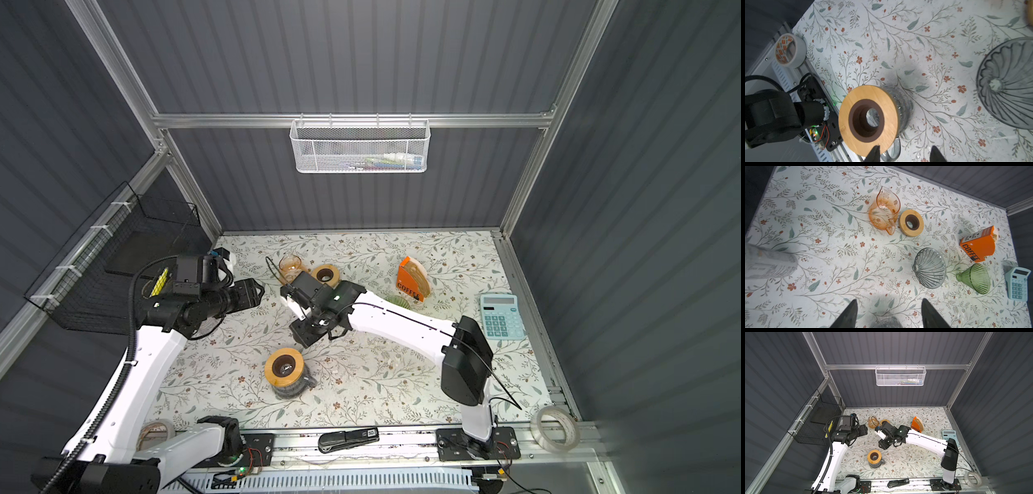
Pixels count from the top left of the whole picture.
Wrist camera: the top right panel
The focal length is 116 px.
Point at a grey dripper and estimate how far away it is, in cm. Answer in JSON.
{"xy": [1028, 85], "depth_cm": 21.3}
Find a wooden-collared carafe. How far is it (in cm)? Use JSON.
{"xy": [888, 108], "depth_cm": 16.7}
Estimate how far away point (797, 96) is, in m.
0.35
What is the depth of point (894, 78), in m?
0.28
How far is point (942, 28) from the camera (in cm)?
25.7
